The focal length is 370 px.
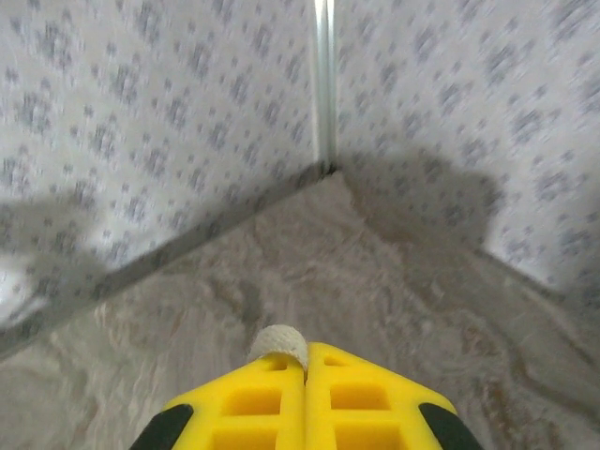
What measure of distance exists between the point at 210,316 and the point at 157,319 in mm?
82

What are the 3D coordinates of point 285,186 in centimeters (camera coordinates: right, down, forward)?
(-3.5, -8.8, 82.0)

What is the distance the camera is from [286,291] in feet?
1.927

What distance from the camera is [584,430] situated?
0.419 meters

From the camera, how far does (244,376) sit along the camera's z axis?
0.245 feet

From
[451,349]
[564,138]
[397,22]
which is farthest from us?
[397,22]

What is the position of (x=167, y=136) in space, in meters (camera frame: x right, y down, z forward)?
(-0.213, -0.141, 0.579)

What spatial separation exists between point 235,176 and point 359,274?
0.305m

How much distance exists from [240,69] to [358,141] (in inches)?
10.83

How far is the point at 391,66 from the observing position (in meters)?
0.594

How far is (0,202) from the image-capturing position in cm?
47.8

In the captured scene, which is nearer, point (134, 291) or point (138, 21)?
point (138, 21)

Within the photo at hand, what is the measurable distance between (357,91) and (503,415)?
1.821 feet

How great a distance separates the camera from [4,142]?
0.446 m

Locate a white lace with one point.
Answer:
(279, 342)

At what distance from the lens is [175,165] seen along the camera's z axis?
2.022 ft

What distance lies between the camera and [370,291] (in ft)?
1.894
